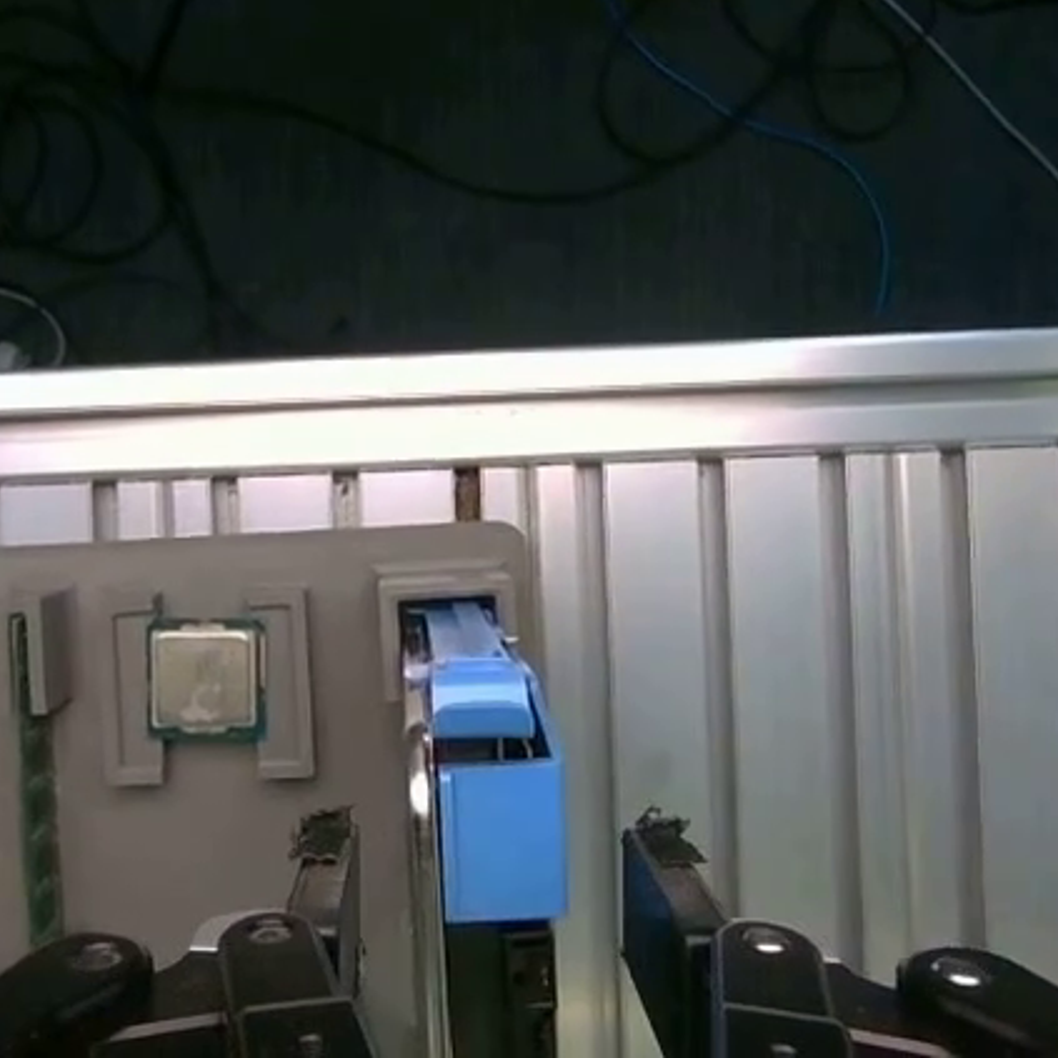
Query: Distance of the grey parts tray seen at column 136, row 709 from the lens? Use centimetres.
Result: 30.6 centimetres
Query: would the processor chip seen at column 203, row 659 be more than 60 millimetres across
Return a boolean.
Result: false
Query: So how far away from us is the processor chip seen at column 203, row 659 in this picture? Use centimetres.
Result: 30.3 centimetres
